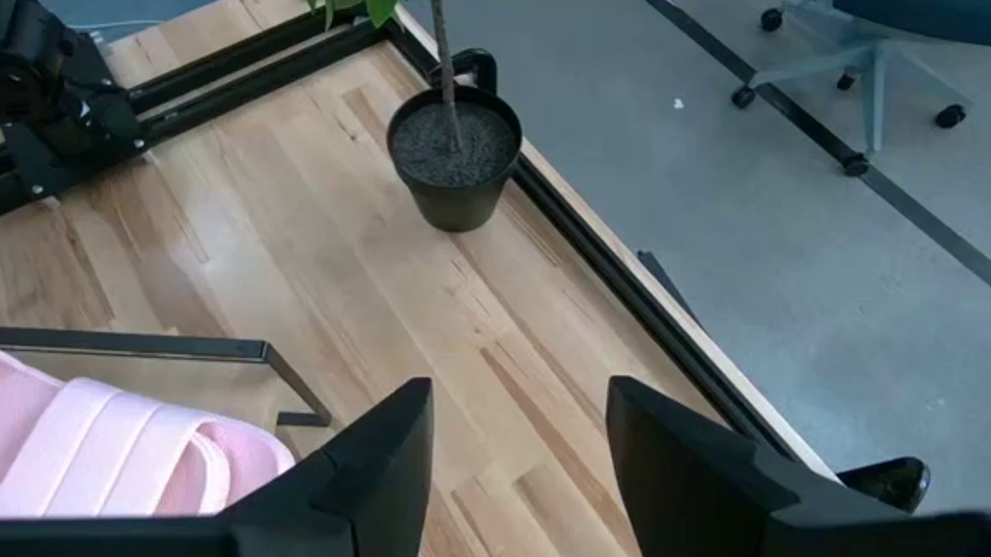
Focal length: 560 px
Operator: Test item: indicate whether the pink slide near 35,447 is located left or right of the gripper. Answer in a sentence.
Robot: To bring the tool in line with the pink slide near 35,447, nudge it left.
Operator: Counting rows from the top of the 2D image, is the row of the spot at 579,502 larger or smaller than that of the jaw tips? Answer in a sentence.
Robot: The row number is larger for the spot at 579,502.
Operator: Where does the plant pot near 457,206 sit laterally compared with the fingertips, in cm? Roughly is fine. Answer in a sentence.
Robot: Centering the tool tip on the plant pot near 457,206 calls for a sideways translation of 3 cm to the left.
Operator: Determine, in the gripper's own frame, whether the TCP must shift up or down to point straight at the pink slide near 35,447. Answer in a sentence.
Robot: In the tool frame, the vertical direction toward the pink slide near 35,447 is down.
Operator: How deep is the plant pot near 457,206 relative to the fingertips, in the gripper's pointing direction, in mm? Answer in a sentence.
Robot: Along the tool axis, the plant pot near 457,206 sits beyond the tool tip by 417 mm.
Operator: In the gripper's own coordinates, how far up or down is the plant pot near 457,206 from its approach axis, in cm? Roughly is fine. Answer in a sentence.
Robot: In gripper coordinates, the vertical correction needed to align with the plant pot near 457,206 is 4 cm down.
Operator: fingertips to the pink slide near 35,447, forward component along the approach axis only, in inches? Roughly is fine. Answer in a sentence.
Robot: The forward distance from the fingertips along the approach axis to the pink slide near 35,447 is 5 in.
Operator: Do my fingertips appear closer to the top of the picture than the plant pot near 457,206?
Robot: No.
